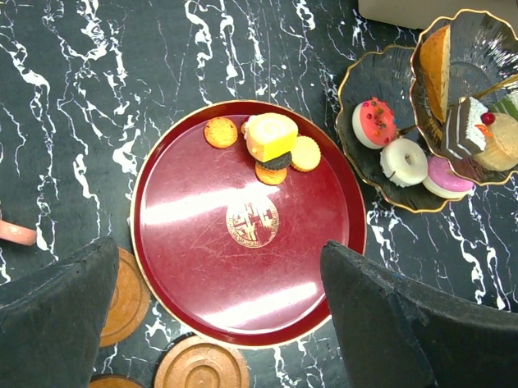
If a rail moved the gripper sideways until it reached the yellow cake, would it carry the gripper right or left in the camera image? Answer: Right.
Taking leftward in the camera view as positive, is the sideways position of the yellow cake minus that of the gripper negative or positive? Answer: Negative.
